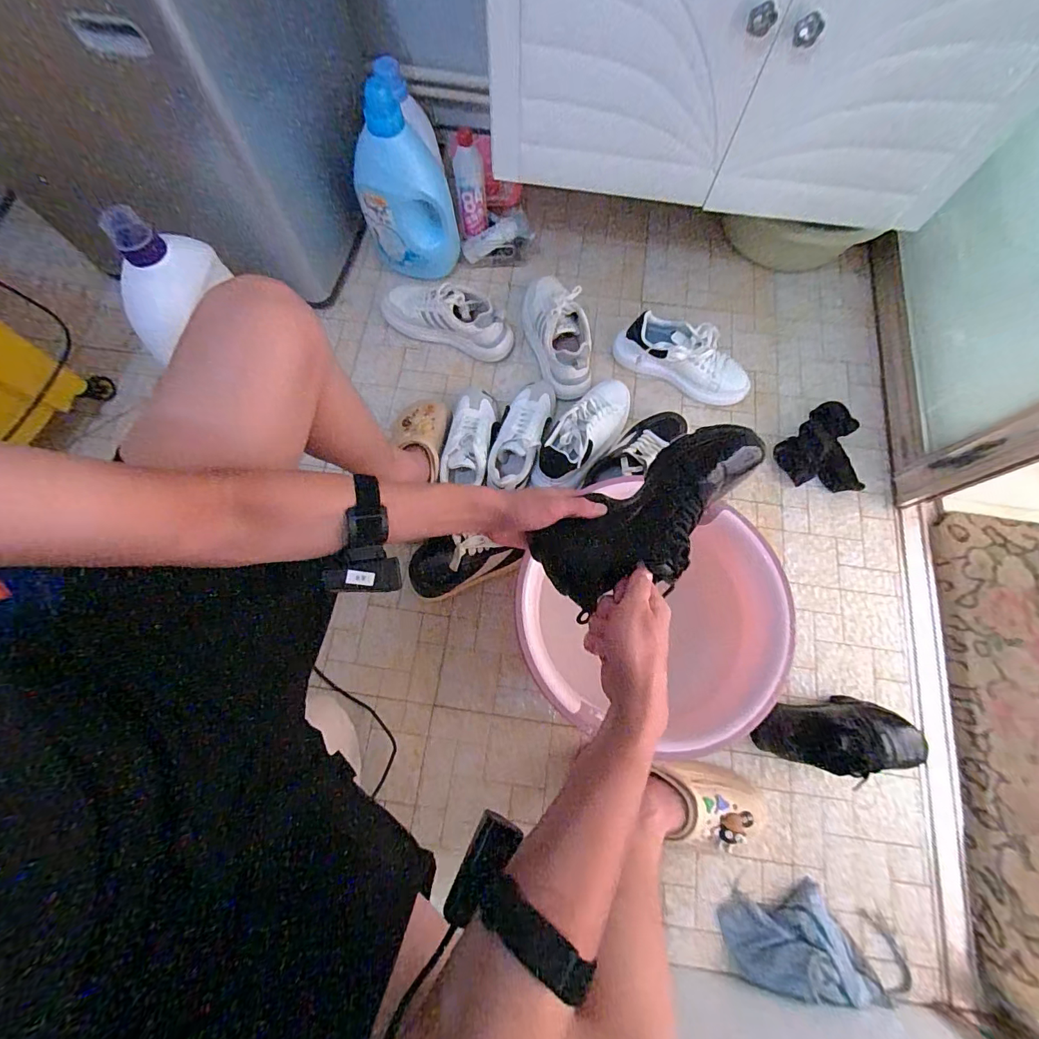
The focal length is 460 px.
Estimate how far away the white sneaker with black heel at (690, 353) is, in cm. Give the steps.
Edges: (618, 333), (749, 394)
True size across the view ≈ 29.0 cm
Size in pixels = √((749 − 618)² + (394 − 333)²) = 145 px
Depth = focal length × true size ÷ size in pixels = 460 × 29.0 ÷ 145 = 92.0 cm
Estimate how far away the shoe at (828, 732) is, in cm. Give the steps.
Edges: (766, 716), (927, 759)
True size across the view ≈ 26.3 cm
Size in pixels = √((927 − 766)² + (759 − 716)²) = 167 px
Depth = focal length × true size ÷ size in pixels = 460 × 26.3 ÷ 167 = 72.4 cm
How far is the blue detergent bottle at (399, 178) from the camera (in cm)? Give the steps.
Edges: (368, 77), (429, 280)
True size across the view ≈ 42.1 cm
Size in pixels = √((429 − 368)² + (280 − 77)²) = 212 px
Depth = focal length × true size ÷ size in pixels = 460 × 42.1 ÷ 212 = 91.3 cm
